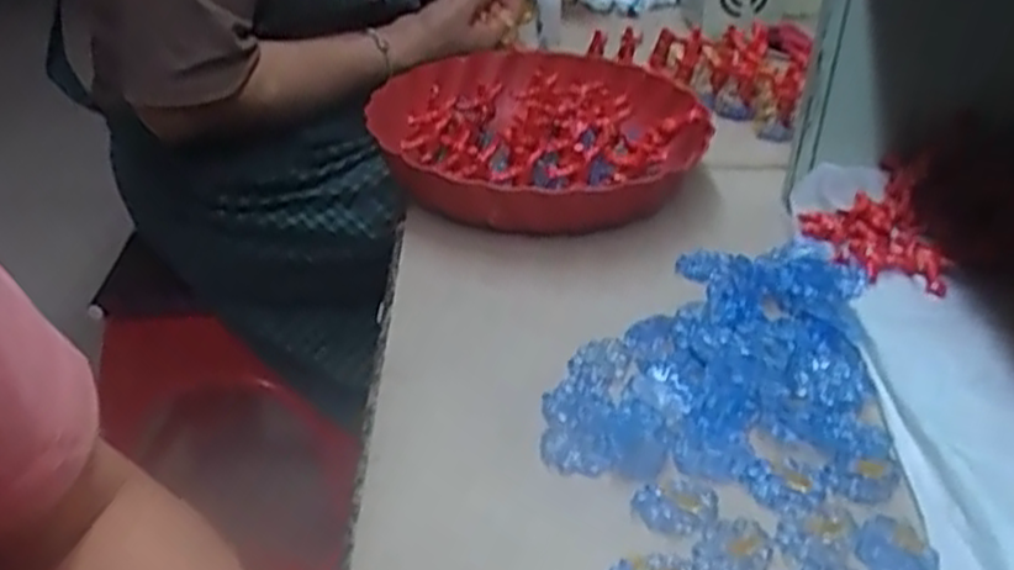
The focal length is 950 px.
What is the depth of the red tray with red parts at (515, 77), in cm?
70.9
